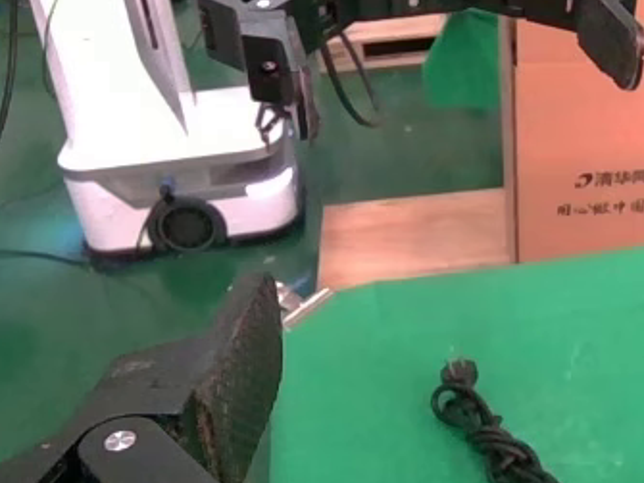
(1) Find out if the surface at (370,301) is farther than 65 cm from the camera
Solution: Yep
